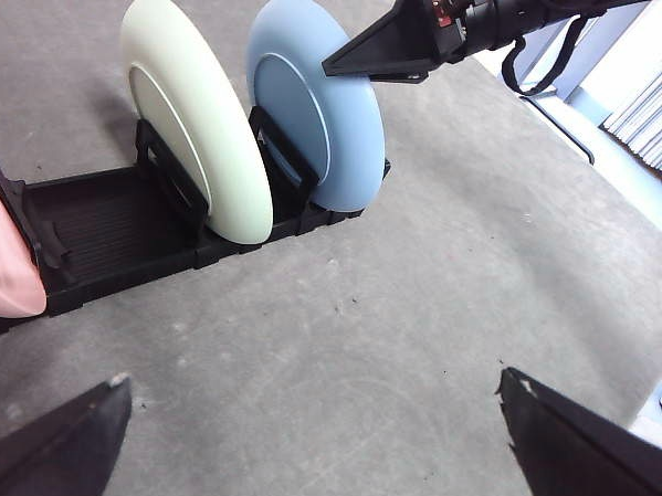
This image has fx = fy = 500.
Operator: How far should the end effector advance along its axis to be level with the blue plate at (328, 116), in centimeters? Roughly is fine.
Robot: Something like 30 centimeters.
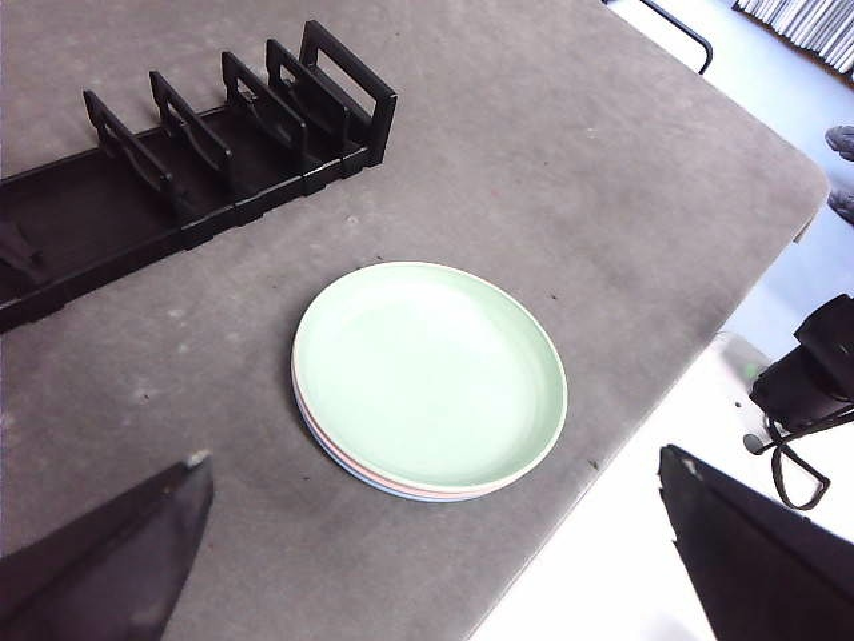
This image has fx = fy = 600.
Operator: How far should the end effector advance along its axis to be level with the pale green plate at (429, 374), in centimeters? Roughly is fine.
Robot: Something like 32 centimeters.
